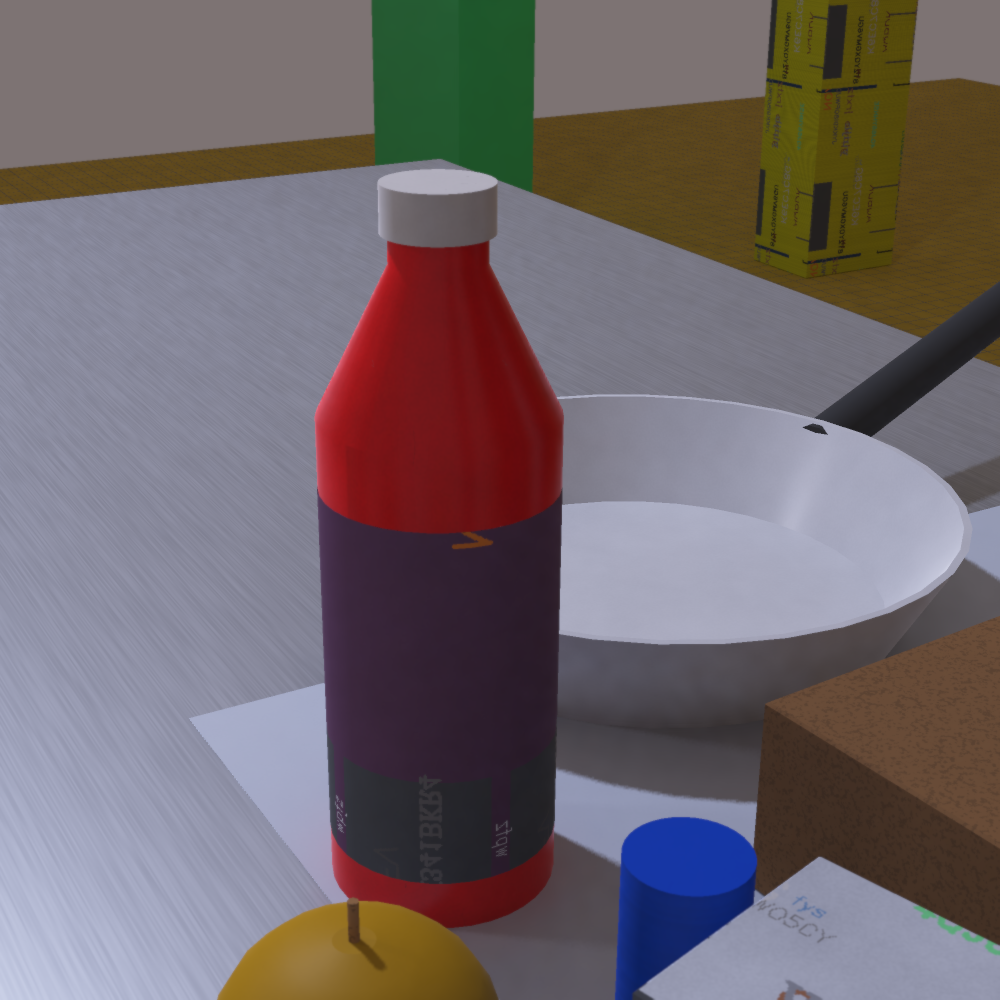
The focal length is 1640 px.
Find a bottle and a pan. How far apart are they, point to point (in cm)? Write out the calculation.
Bottle: at (440, 572), depth ≈ 41.5 cm
Pan: at (748, 542), depth ≈ 69.0 cm
Gap across the image ≈ 12.0 cm
Depth gap = 69.0 - 41.5 = 27.5 cm
Straight-line distance = √(gap across the image² + depth gap²) = √(12.0² + 27.5²) = 30.0 cm
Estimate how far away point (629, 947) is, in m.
0.359
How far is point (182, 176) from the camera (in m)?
4.672
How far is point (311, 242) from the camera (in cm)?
117.6
